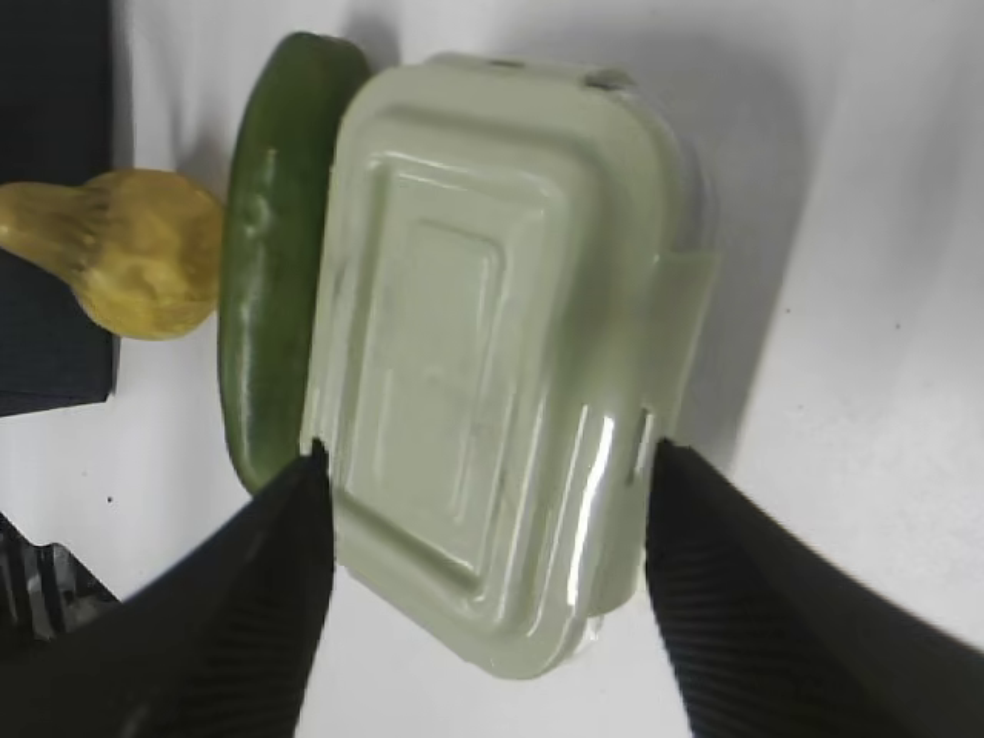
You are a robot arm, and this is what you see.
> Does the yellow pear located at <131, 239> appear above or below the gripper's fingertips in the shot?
The yellow pear located at <131, 239> appears above the gripper's fingertips in the shot.
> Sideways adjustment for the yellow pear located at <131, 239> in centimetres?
13.1 cm left or so.
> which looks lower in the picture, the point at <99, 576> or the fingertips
The point at <99, 576> is lower in the picture.
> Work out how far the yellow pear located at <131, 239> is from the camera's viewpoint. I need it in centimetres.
28.6 cm from the camera.
